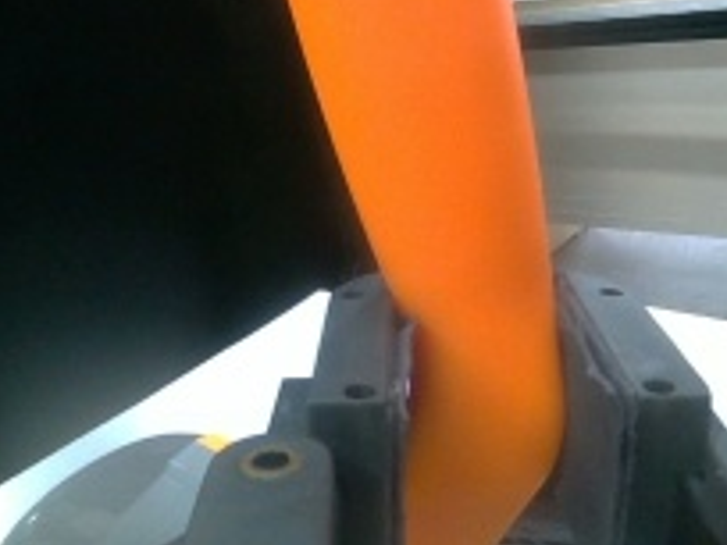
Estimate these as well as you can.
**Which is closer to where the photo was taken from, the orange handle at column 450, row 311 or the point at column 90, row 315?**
It's the orange handle at column 450, row 311.

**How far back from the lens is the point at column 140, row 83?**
Its depth is about 1.36 m.

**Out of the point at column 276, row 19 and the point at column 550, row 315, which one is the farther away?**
The point at column 276, row 19, it's more distant.

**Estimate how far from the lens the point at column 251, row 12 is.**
It's 1.49 m away.

